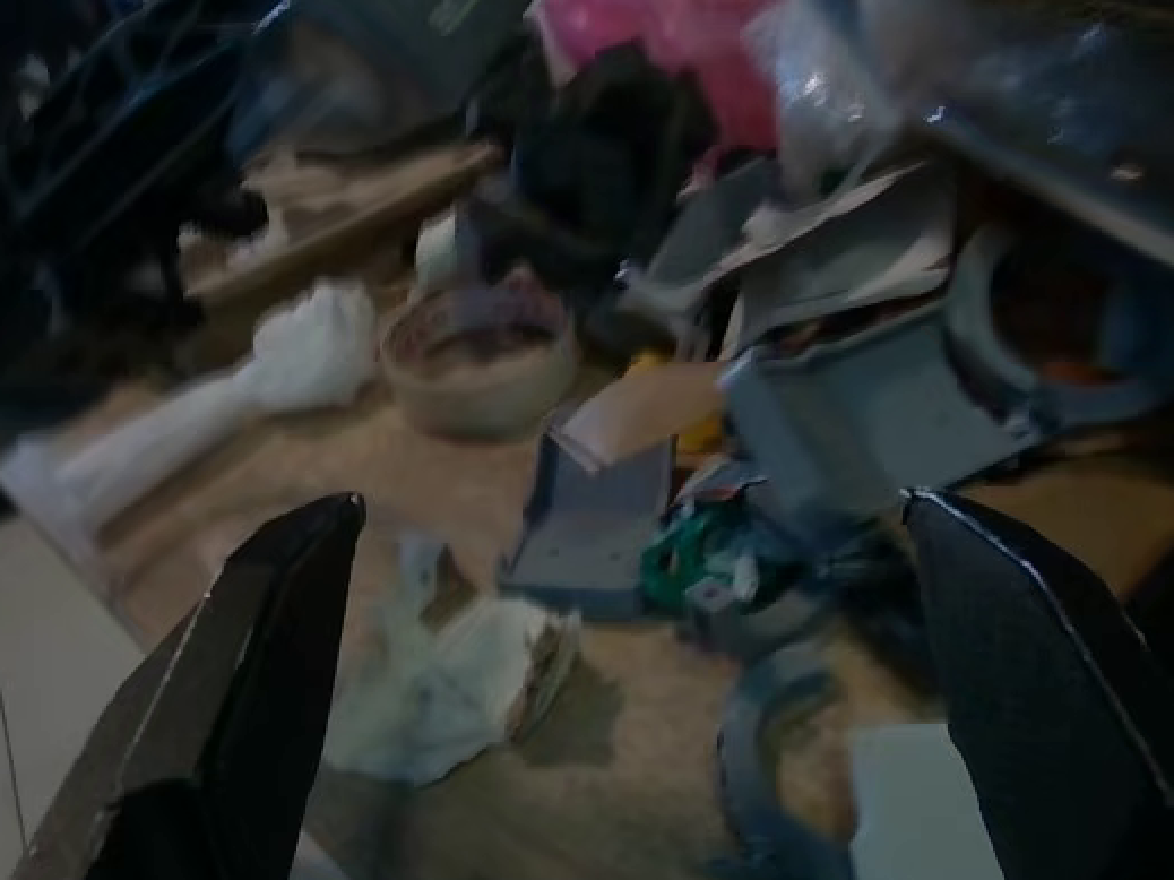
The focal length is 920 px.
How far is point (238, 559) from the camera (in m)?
0.088
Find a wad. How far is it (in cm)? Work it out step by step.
Location: (444, 666)
Edges: (407, 781), (490, 593)
Size in the image = √((490 - 407)² + (781 - 593)²) = 206 px
Physical size ≈ 5.4 cm
Distance = focal length · physical size / size in the image = 920 · 5.4 / 206 = 24.1 cm
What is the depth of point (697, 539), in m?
0.241
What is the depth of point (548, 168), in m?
0.350
